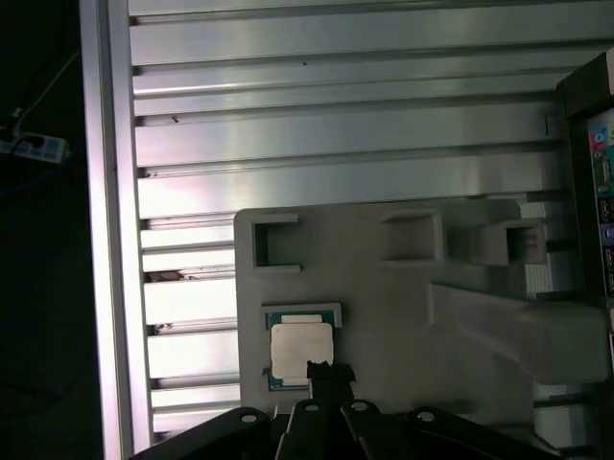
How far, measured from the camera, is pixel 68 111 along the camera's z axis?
1.098 metres

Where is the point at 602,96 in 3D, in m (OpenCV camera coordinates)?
(0.195, -0.091, 0.248)

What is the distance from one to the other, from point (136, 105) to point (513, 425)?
37.4 cm

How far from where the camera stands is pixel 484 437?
0.320 ft

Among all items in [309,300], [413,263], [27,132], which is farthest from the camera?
[27,132]

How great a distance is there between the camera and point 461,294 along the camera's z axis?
229mm

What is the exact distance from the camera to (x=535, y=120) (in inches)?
11.68

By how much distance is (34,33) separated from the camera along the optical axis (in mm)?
1114

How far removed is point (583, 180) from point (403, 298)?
0.520 ft

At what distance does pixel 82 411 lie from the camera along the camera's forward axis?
107.0cm

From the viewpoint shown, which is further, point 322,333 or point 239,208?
point 239,208

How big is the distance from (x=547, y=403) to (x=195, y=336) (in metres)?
0.274

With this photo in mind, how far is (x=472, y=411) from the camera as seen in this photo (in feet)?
0.923

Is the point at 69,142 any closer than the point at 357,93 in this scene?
No

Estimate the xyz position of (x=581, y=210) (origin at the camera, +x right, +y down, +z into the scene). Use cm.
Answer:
(20.2, -1.8, 27.6)

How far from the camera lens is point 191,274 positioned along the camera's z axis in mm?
287

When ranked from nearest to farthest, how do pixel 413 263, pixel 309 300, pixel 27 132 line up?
pixel 413 263 < pixel 309 300 < pixel 27 132

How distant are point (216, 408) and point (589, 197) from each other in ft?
1.041

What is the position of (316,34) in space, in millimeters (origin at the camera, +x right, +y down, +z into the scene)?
(7, -156, 295)

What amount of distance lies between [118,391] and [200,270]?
0.353 feet

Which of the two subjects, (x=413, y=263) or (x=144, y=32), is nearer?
(x=413, y=263)

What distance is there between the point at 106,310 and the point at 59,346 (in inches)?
39.41

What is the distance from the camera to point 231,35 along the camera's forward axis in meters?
0.293
